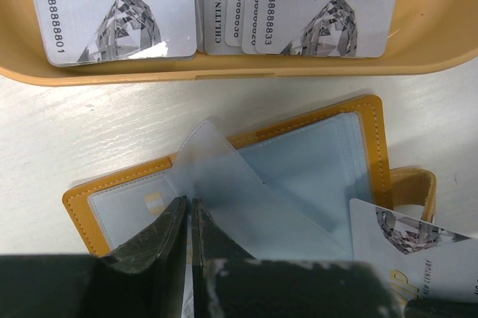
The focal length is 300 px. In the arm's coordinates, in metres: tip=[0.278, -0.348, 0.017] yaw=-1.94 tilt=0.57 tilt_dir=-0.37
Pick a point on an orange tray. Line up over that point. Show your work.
Orange tray: pixel (440, 28)
Going straight down, the gripper lands at: (191, 197)
Error right in the image ≈ 0.099 m
Error up in the image ≈ 0.078 m
Image right, in the arm's axes = (cos(yaw), sin(yaw)) = (cos(-1.94), sin(-1.94)) = (-0.361, -0.933)
Image up, in the arm's axes = (-sin(yaw), cos(yaw)) = (0.933, -0.361)
Move = error right × image right + error up × image up = 0.099 × (-0.361, -0.933) + 0.078 × (0.933, -0.361) = (0.037, -0.121) m
Target = tip + move = (0.278, -0.348) + (0.037, -0.121) = (0.315, -0.469) m
Length of the move = √(0.037² + (-0.121)²) = 0.127 m
Lined up before the move (within 0.02 m)? 0.127 ≥ 0.02, so no
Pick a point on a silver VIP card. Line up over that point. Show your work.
Silver VIP card: pixel (95, 30)
Going straight down, the gripper lands at: (191, 197)
Error right in the image ≈ -0.031 m
Error up in the image ≈ 0.076 m
Image right, in the arm's axes = (cos(yaw), sin(yaw)) = (cos(-1.94), sin(-1.94)) = (-0.361, -0.933)
Image up, in the arm's axes = (-sin(yaw), cos(yaw)) = (0.933, -0.361)
Move = error right × image right + error up × image up = -0.031 × (-0.361, -0.933) + 0.076 × (0.933, -0.361) = (0.082, 0.001) m
Target = tip + move = (0.278, -0.348) + (0.082, 0.001) = (0.360, -0.347) m
Length of the move = √(0.082² + 0.001²) = 0.082 m
Lined up before the move (within 0.02 m)? 0.082 ≥ 0.02, so no
